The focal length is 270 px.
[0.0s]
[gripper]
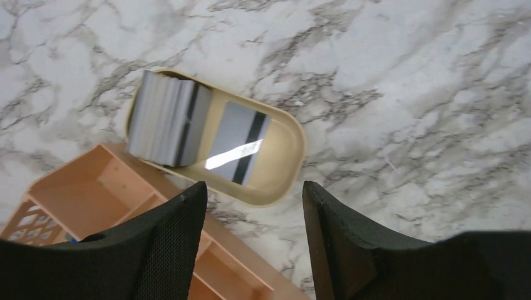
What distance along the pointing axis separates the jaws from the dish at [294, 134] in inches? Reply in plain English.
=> Moving straight along its axis, the tool tip reaches the level of the dish at [294, 134] after 5.1 in.
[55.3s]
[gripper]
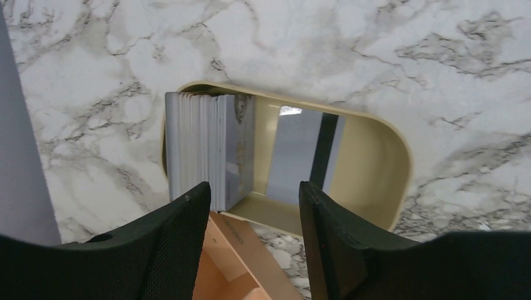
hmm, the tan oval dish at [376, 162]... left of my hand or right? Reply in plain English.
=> To grasp the tan oval dish at [376, 162], the jaws have to slide right.
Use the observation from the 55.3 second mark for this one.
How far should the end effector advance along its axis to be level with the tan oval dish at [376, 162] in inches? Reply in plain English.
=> For the fingertips to be even with the tan oval dish at [376, 162], the arm must advance 2.1 in.
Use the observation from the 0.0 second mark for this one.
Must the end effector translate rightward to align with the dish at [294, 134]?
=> Yes.
